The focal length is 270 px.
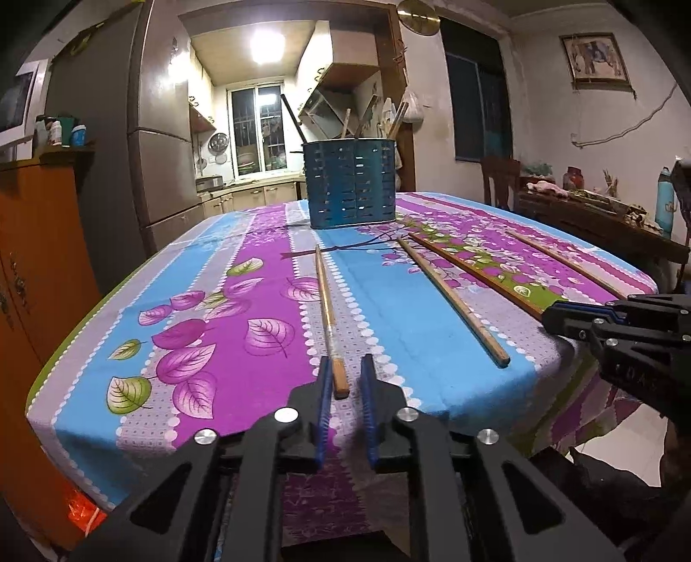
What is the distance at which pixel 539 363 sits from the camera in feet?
0.392

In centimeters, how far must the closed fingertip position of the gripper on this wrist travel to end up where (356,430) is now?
3.6

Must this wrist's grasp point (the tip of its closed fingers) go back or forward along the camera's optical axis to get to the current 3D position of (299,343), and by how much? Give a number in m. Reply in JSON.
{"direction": "forward", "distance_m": 0.030}

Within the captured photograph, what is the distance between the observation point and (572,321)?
119 mm

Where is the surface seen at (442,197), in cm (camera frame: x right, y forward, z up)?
(29.9, 74.1, 29.9)

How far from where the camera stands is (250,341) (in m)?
0.164

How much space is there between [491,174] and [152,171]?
2170mm

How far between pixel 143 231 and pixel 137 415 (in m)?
0.886

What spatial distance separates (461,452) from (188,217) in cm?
129.0

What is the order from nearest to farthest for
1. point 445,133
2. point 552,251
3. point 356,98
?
point 552,251 → point 445,133 → point 356,98

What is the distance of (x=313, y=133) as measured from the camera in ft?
10.306

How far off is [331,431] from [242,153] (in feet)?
12.644

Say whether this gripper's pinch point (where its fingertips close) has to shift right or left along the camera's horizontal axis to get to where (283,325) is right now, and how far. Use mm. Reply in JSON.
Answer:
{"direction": "left", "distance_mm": 42}

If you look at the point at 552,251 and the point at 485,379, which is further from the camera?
the point at 552,251

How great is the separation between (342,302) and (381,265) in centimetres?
7.8

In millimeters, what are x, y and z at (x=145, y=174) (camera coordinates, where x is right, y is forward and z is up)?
(-679, 647, 409)

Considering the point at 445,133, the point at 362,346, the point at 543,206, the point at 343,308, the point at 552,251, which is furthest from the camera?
the point at 445,133

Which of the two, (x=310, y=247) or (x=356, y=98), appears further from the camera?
(x=356, y=98)

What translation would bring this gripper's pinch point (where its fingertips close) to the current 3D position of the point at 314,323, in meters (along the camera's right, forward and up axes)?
(-0.020, 0.049, 0.015)

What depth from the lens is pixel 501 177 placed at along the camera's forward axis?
1717mm

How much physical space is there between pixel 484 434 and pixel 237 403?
110 mm

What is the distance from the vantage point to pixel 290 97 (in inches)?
114.29

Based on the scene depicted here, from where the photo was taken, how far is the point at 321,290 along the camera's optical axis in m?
0.216

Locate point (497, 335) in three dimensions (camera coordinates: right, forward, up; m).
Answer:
(0.098, 0.149, -0.026)

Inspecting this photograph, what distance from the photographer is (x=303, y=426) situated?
0.076 meters

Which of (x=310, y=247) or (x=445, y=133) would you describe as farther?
(x=445, y=133)

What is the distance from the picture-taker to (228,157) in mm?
2955
